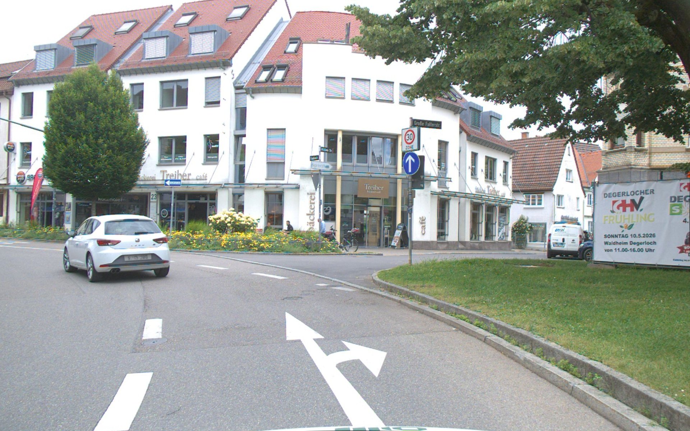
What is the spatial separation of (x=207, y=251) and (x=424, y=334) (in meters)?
16.2

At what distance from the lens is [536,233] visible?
2036 inches

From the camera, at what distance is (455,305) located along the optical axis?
850cm

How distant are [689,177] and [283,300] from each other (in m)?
8.74

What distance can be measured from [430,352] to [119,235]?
8.45 metres

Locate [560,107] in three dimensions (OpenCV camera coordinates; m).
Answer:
(6.29, -2.99, 17.42)

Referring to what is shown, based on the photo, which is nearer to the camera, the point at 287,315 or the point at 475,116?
the point at 287,315

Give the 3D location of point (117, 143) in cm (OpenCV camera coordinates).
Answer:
(-1179, -328, 2933)

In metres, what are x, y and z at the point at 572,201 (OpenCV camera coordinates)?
(19.11, -0.89, 49.93)

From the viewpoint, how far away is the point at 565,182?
50.7 metres

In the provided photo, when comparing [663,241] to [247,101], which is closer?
[663,241]

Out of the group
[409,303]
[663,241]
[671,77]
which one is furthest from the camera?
[671,77]

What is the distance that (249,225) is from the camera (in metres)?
26.2

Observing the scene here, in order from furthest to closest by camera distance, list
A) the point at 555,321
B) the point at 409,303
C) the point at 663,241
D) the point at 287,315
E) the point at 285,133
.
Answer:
the point at 285,133 > the point at 663,241 > the point at 409,303 > the point at 287,315 > the point at 555,321

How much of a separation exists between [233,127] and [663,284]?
27.2m

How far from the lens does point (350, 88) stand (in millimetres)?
32335

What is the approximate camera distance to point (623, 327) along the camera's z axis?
6.49 meters

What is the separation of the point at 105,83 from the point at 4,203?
1817 centimetres

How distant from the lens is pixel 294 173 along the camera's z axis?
30824 mm

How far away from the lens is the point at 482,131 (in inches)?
1610

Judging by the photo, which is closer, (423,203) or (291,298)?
(291,298)

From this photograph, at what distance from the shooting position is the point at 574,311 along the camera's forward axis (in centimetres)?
757

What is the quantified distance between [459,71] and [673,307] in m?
4.47
